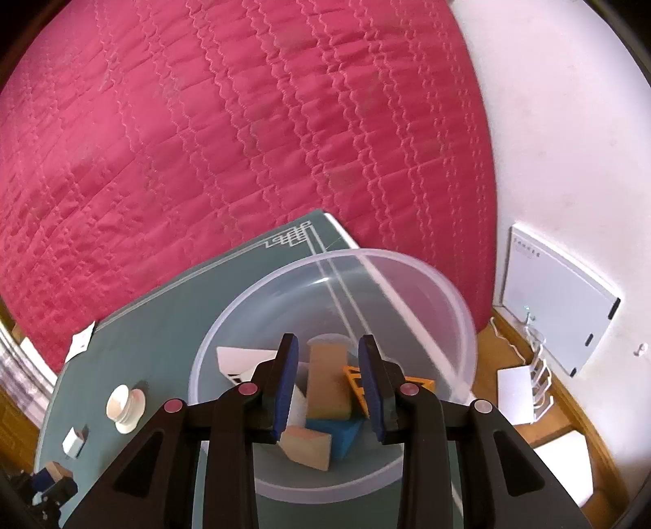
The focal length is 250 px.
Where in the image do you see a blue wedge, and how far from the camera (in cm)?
[337,436], 13.0 cm

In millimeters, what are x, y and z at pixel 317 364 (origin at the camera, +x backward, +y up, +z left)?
(-168, -63, 6)

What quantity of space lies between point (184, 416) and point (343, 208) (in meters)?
0.473

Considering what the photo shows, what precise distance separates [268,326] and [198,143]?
1.172 feet

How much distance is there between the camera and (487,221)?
60.3 centimetres

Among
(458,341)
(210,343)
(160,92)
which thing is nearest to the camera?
(458,341)

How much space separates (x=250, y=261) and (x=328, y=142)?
0.264 meters

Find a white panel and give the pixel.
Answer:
(558, 301)

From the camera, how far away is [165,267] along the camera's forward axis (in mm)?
456

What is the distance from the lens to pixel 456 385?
0.116 meters

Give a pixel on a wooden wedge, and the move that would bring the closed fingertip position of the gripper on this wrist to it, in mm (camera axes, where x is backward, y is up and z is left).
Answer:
(307, 445), offset (12, -59, 11)

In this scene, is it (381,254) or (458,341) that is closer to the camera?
(458,341)

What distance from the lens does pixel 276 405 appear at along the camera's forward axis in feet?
0.241

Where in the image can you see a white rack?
(525, 390)

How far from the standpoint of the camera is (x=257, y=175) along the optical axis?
1.404ft

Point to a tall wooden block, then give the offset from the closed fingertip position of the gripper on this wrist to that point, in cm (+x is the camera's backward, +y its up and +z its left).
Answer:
[327,383], offset (-2.5, -3.4, 0.0)

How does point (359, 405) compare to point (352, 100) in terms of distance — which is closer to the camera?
point (359, 405)

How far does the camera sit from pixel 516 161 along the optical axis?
45.9cm

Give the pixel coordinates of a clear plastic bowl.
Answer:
(407, 265)

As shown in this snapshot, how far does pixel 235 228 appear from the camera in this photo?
0.462 metres

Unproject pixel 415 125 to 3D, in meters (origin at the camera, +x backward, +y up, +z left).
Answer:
(-0.436, 0.316, -0.188)

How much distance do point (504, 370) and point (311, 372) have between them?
0.870 m

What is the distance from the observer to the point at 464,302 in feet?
0.514
